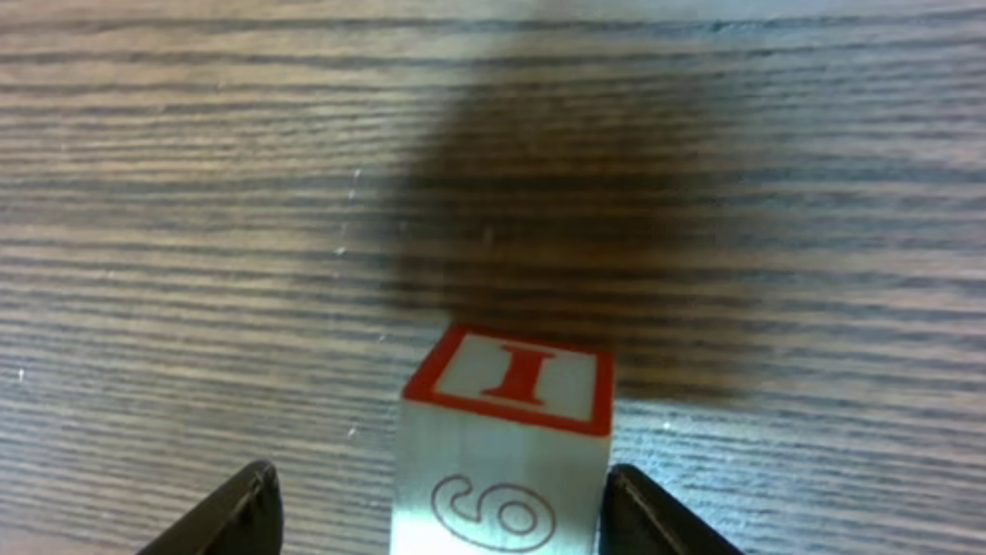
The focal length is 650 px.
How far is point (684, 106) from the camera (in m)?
0.10
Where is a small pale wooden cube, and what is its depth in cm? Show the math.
Location: (507, 394)
Opposite edges: (398, 451), (602, 488)
Apparent span = √((602 - 398)² + (488 - 451)²) = 207 px
Physical span ≈ 2.9 cm
Distance from the camera = focal length · physical span / apparent span = 650 · 2.9 / 207 = 9.1 cm
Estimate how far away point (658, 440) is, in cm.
11.4
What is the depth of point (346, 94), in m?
0.11
